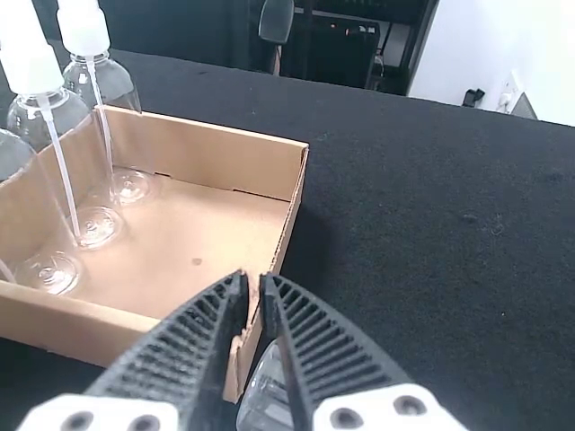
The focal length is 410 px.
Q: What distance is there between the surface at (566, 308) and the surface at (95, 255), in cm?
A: 28.4
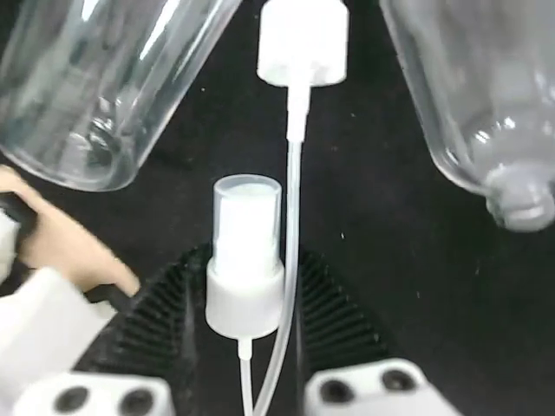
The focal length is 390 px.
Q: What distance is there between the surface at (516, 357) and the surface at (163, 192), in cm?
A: 17.7
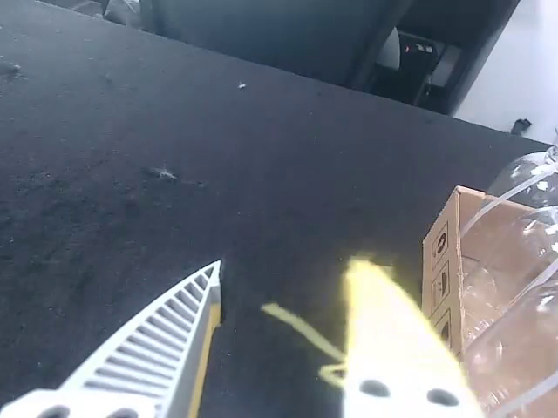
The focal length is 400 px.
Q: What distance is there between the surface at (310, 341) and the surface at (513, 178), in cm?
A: 12.8
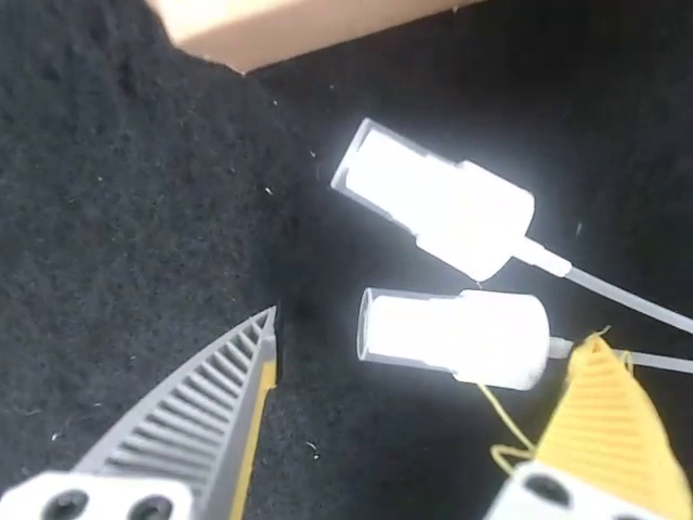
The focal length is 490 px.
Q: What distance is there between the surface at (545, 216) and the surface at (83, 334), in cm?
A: 12.4
